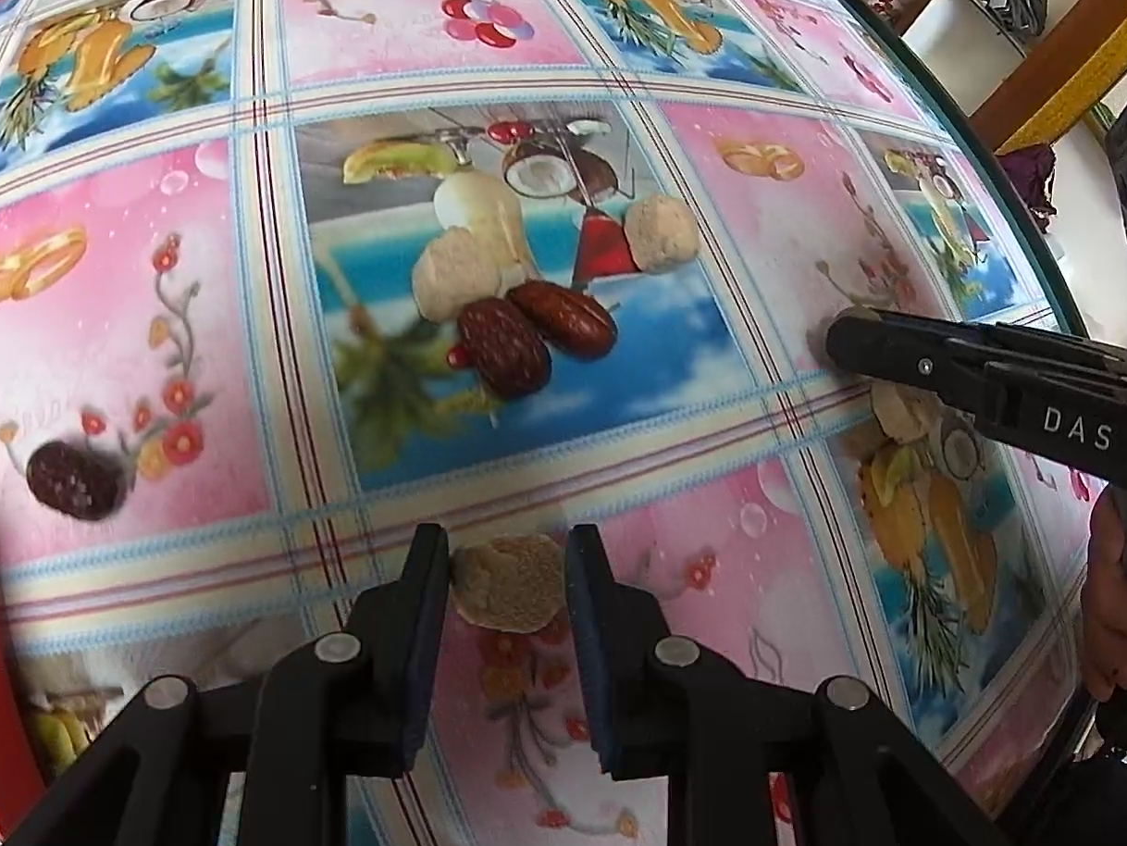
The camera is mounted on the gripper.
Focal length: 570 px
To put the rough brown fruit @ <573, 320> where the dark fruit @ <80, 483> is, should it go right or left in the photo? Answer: left
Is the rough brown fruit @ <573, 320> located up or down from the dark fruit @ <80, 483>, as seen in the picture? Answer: up
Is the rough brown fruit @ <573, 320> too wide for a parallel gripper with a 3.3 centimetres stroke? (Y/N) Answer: N
